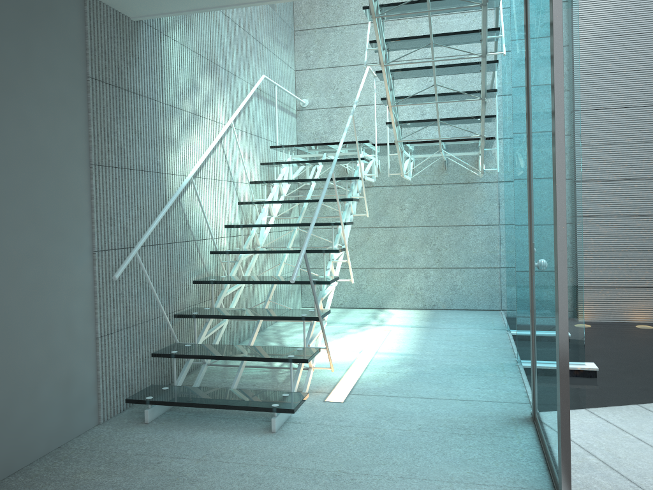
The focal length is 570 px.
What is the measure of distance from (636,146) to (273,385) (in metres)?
3.76

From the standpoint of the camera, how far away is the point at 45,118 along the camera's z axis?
235 cm

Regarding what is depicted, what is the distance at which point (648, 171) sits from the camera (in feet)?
15.9

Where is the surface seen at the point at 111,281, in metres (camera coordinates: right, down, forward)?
(-1.04, 0.27, 2.74)

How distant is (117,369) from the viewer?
2.77 metres

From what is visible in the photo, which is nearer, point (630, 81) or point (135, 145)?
point (135, 145)

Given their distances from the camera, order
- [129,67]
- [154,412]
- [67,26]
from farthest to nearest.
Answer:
[129,67]
[154,412]
[67,26]

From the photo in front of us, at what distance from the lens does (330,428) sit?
2515 mm

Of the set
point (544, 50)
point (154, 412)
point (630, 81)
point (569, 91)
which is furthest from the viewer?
point (630, 81)

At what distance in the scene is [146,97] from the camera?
3.09 m

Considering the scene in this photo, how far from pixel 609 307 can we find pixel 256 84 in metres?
3.56

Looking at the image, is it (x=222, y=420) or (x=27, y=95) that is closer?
(x=27, y=95)

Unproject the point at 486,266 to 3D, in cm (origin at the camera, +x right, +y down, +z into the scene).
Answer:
(152, 39, 535)

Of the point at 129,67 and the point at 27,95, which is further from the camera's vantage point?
the point at 129,67

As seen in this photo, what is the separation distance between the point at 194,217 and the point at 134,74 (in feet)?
3.21

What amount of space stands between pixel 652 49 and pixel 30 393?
5.19 meters

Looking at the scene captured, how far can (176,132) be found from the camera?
11.1 ft

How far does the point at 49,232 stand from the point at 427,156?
350 centimetres

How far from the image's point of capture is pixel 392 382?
10.4 feet

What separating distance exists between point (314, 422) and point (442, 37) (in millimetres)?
2518

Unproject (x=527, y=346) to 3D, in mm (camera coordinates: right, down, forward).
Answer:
(1010, 609, 2839)

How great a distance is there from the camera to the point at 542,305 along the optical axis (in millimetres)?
2190

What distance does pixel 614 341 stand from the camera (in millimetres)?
4239
